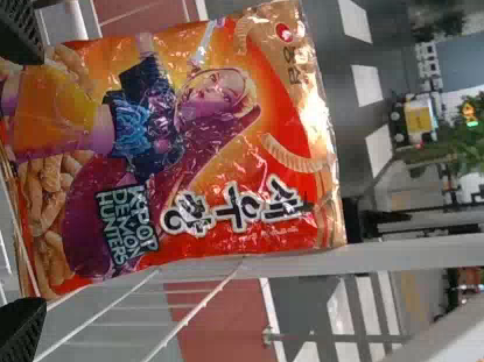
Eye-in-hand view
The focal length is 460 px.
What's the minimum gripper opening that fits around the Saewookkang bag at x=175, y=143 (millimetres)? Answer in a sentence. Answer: For the Saewookkang bag at x=175, y=143, the width is 141 millimetres.
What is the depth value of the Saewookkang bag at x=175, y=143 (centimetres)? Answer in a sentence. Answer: The Saewookkang bag at x=175, y=143 sits 27.8 centimetres from the camera.
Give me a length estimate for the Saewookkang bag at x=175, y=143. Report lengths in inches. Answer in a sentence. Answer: End to end, the Saewookkang bag at x=175, y=143 spans about 8.1 inches.
